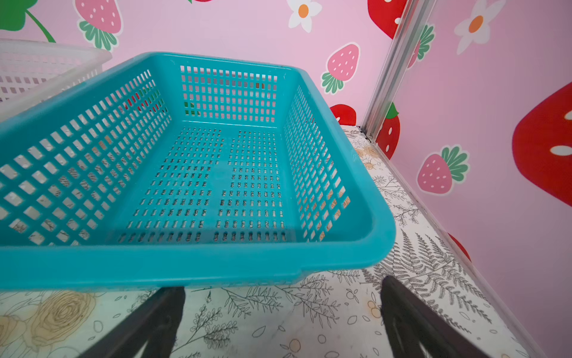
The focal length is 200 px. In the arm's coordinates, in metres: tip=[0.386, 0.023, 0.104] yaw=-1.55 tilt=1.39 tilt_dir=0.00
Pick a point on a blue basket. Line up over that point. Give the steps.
Blue basket: at (179, 172)
Going straight down, the gripper lands at: (280, 288)
Offset right in the image ≈ -0.127 m
Offset up in the image ≈ 0.177 m
Image right, in the arm's axes = (cos(yaw), sin(yaw)) = (cos(-1.55), sin(-1.55)) = (0.021, -1.000)
Image up, in the arm's axes = (-sin(yaw), cos(yaw)) = (1.000, 0.021)
Move = offset right × image right + offset up × image up = -0.127 × (0.021, -1.000) + 0.177 × (1.000, 0.021) = (0.174, 0.131) m
Target = tip + move = (0.386, 0.023) + (0.174, 0.131) = (0.560, 0.154) m
Distance to move = √(0.174² + 0.131²) = 0.218 m
Lined up to begin with (within 0.02 m)? 0.218 ≥ 0.02, so no
